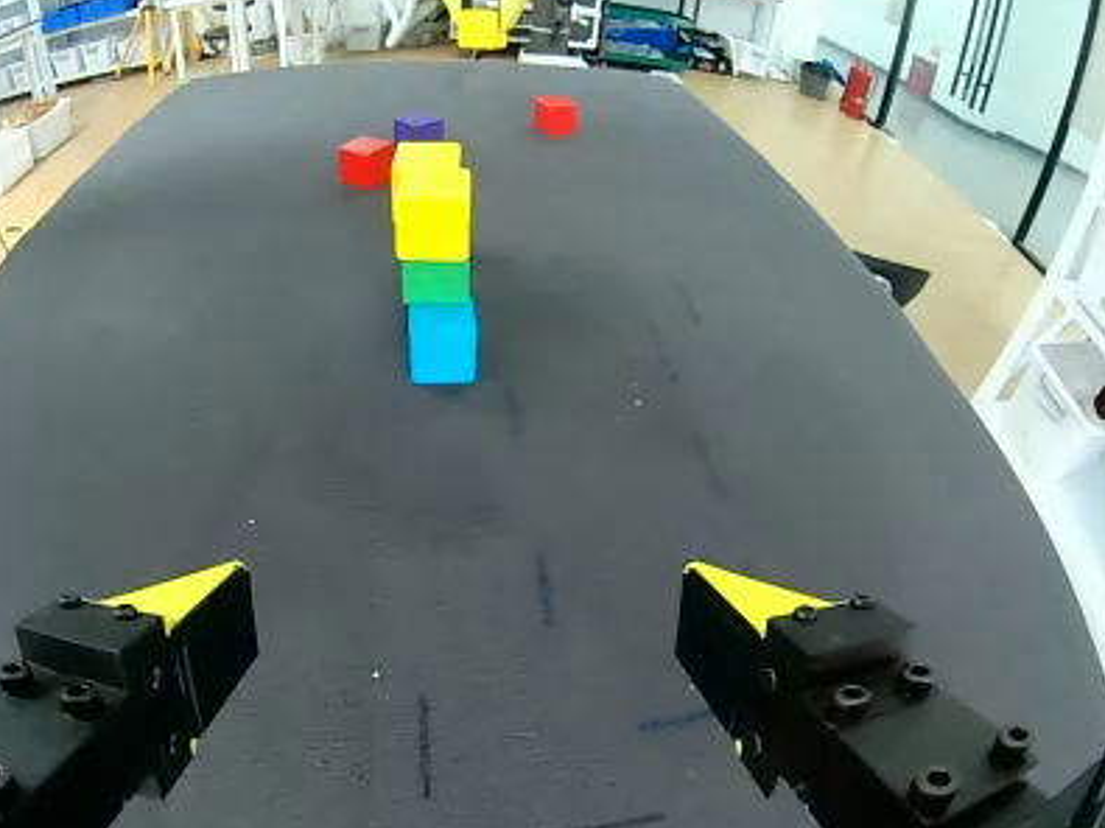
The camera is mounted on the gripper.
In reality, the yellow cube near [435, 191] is 3.1 cm wide.
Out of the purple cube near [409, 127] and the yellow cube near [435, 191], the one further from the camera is the purple cube.
